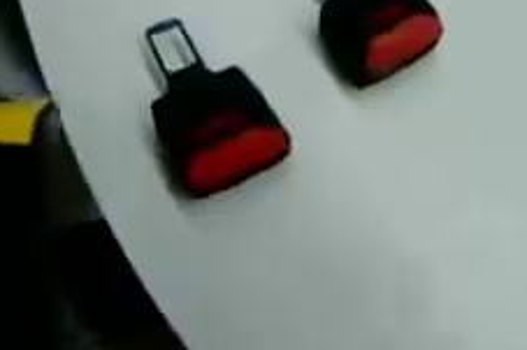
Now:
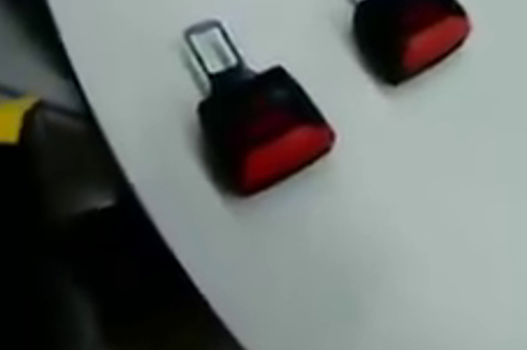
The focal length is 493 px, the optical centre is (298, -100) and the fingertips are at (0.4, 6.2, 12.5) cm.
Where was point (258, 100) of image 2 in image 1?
[213, 100]
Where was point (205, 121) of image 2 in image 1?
[158, 121]
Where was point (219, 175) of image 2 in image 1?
[172, 176]
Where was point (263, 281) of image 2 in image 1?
[214, 289]
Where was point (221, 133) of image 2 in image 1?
[173, 133]
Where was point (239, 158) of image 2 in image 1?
[189, 159]
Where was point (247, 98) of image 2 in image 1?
[201, 98]
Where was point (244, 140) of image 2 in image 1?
[196, 140]
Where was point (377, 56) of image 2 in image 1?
[343, 58]
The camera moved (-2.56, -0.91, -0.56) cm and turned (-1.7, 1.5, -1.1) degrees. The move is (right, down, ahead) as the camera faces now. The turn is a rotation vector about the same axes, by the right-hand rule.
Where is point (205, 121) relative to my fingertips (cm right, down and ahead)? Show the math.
In image 1: (158, 121)
Lens distortion: too large to triangulate
Estimated depth ≈ 19.9 cm
Right of the camera ≈ -4.1 cm
Down from the camera ≈ 9.8 cm
From the fingertips = (right, down, depth) − fingertips = (-4.1, 9.8, 19.9) − (0.4, 6.2, 12.5) = (-4.5, 3.6, 7.4) cm
Is that point where the fingertips would close? no
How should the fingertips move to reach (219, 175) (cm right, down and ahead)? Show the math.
In image 1: (172, 176)
Lens distortion: too large to triangulate
Estimated depth ≈ 19.8 cm
Right of the camera ≈ -3.6 cm
Down from the camera ≈ 12.5 cm
From the fingertips = (right, down, depth) − fingertips = (-3.6, 12.5, 19.8) − (0.4, 6.2, 12.5) = (-4.0, 6.3, 7.3) cm
Is that point where the fingertips would close? no
